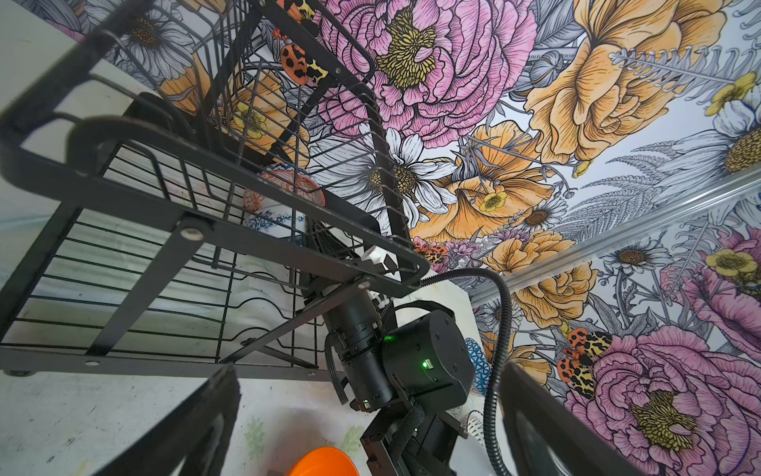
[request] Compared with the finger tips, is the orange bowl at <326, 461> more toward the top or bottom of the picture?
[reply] Bottom
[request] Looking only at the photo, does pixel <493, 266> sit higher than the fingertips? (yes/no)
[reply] Yes
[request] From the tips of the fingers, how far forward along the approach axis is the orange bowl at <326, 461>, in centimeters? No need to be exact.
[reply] Approximately 9 centimeters
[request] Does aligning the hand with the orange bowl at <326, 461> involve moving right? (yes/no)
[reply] No
